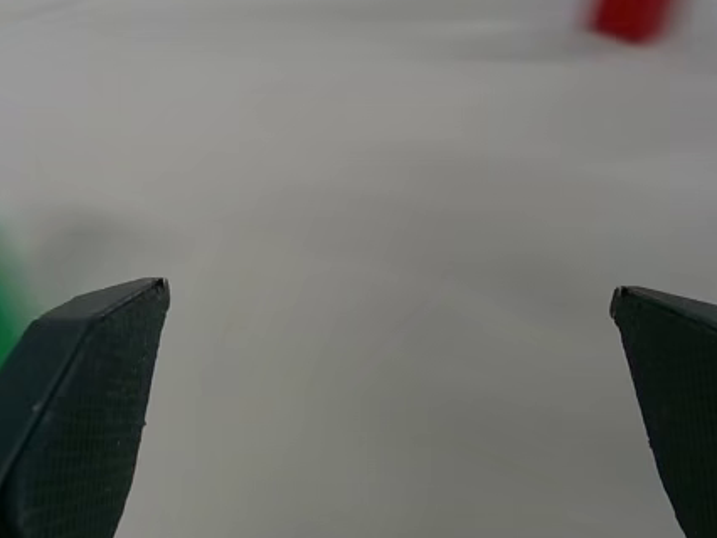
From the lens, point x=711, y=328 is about 7.8 cm away.
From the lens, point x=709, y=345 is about 7.8 cm away.
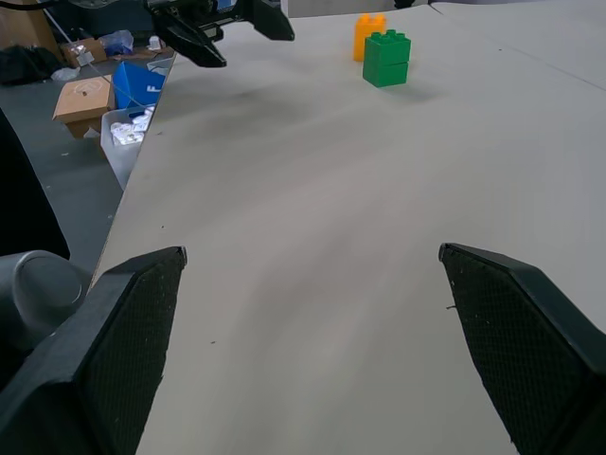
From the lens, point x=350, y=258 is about 18.1 cm away.
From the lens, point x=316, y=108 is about 31.6 cm away.
